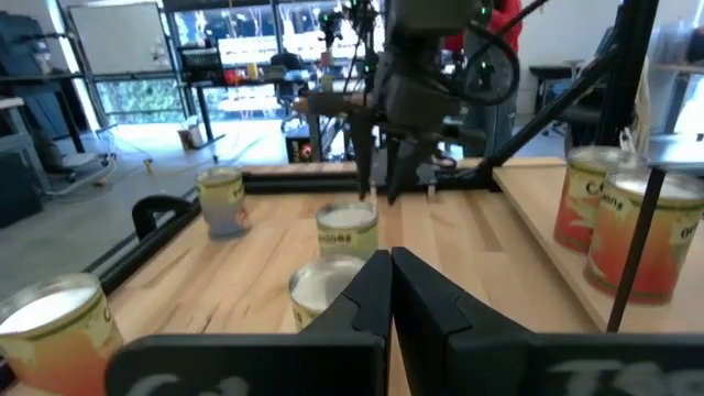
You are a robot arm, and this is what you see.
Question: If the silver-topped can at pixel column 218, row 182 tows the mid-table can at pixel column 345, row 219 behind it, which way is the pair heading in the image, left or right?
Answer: Left

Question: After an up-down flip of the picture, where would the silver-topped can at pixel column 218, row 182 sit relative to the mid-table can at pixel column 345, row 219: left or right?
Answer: Left

